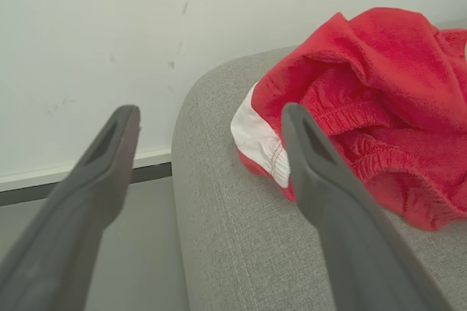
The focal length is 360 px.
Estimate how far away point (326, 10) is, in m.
0.561
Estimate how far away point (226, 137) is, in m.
0.330
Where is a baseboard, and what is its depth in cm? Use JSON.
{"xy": [48, 176], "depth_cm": 65.3}
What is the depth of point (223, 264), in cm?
26.1
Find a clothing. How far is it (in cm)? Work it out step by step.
Location: (440, 128)
Endpoints: (392, 210), (432, 25)
Apparent span = sqrt((432 - 392)^2 + (210 - 25)^2) = 189 px
Actual span ≈ 12.0 cm
Distance = focal length * actual span / apparent span = 360 * 12.0 / 189 = 22.9 cm
